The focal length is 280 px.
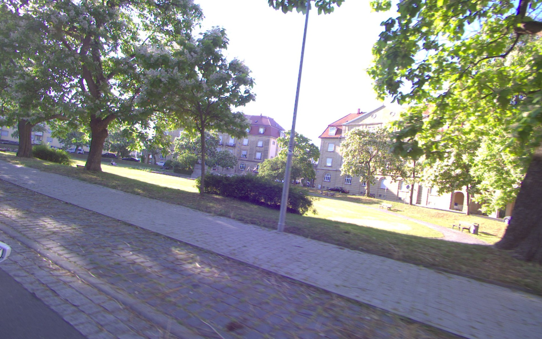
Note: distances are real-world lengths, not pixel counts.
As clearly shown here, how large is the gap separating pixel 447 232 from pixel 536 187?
16371mm

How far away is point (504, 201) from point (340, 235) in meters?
17.6

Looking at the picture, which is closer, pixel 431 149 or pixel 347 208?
pixel 431 149

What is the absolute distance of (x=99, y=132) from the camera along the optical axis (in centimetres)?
1562

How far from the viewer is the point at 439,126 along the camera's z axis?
29.6 feet

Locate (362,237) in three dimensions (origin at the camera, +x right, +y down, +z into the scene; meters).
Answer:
(2.25, 1.45, 6.92)

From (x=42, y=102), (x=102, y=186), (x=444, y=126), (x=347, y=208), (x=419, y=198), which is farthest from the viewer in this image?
(x=419, y=198)

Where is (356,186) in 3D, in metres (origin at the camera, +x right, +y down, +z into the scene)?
(21.41, 2.22, 70.73)

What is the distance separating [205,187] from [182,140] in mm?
70864

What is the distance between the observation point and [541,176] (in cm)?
587

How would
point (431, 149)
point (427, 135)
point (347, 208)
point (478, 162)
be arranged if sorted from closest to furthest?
1. point (431, 149)
2. point (427, 135)
3. point (478, 162)
4. point (347, 208)

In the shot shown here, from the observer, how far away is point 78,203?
8000 mm

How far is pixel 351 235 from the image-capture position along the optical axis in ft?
23.1

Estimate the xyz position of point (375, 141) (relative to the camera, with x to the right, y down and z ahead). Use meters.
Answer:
(16.33, -5.42, 44.18)

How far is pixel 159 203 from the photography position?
9.36 meters

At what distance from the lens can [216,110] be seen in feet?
38.0

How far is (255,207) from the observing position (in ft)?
33.2

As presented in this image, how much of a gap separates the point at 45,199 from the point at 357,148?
41.8m

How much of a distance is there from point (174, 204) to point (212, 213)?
67.7 inches

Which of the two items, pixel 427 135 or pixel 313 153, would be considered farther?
pixel 313 153

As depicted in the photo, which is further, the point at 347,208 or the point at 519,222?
the point at 347,208

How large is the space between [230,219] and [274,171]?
139 ft

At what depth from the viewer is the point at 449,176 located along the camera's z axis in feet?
93.2
